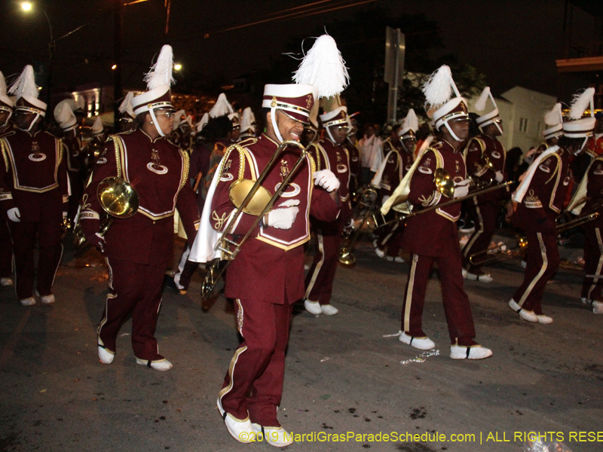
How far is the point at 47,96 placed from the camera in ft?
85.8

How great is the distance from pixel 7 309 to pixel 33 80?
272cm

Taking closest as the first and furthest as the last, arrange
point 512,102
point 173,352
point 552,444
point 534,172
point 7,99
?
point 552,444, point 173,352, point 534,172, point 7,99, point 512,102

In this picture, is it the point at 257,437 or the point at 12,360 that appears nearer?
the point at 257,437

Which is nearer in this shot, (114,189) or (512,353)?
(114,189)

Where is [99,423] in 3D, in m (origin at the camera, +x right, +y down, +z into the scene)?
(-1.35, 1.32, 3.94)

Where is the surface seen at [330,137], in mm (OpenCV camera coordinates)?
(350, -1065, 7031)

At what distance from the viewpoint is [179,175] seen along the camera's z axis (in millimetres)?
4829

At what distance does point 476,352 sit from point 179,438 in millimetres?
2877

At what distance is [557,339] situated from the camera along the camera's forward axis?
6162 millimetres

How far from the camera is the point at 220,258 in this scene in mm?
3731

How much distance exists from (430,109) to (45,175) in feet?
14.3

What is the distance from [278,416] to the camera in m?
4.16

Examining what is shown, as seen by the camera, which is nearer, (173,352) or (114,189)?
(114,189)

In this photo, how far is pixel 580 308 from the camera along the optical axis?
7.53 meters

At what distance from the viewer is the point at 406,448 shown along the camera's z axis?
375cm

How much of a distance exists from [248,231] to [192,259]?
0.46 metres

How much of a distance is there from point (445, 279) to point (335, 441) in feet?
7.12

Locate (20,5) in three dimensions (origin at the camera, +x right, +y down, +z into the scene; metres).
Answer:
(-9.72, -7.63, 20.40)

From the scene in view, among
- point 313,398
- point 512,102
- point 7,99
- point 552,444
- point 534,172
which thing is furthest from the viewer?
point 512,102

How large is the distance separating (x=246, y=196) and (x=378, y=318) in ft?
12.3

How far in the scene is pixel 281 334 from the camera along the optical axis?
12.4 ft

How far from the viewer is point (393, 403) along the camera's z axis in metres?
4.40
